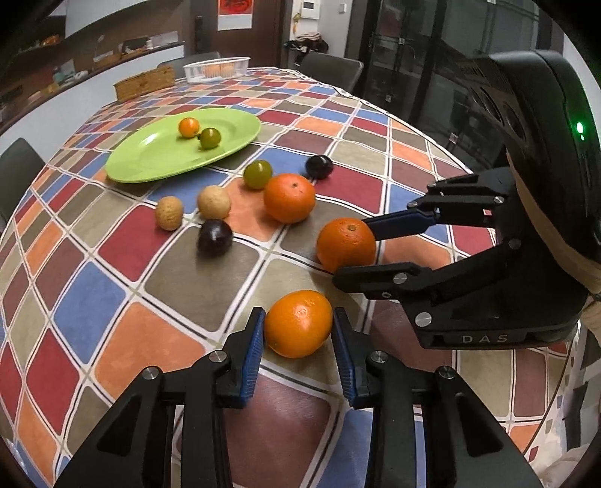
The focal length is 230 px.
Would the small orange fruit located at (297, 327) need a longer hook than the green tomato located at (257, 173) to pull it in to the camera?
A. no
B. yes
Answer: A
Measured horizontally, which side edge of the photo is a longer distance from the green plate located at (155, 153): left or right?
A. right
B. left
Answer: A
